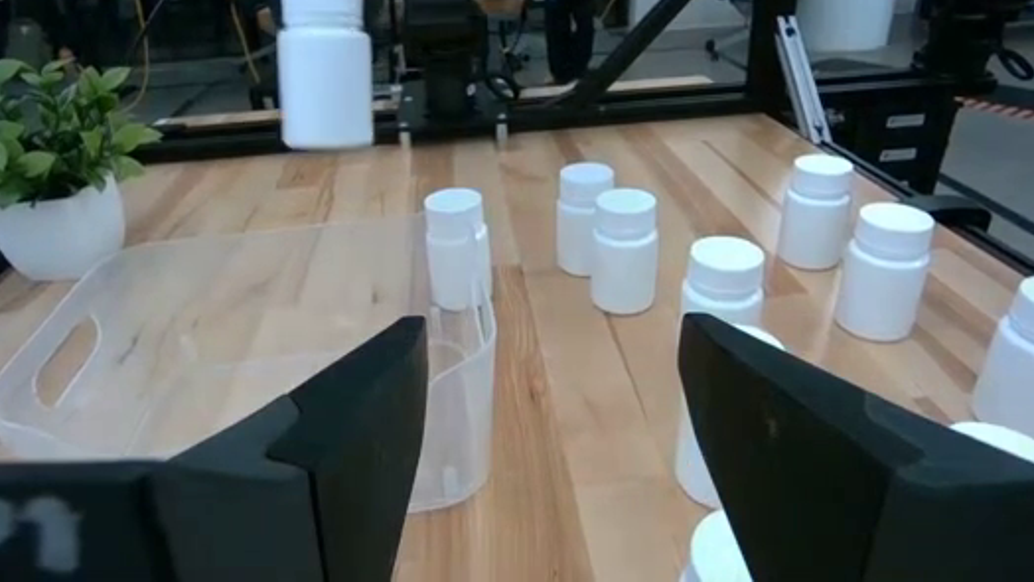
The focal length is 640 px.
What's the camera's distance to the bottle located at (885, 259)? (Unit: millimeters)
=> 337 millimeters
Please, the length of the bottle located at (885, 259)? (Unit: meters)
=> 0.076 meters
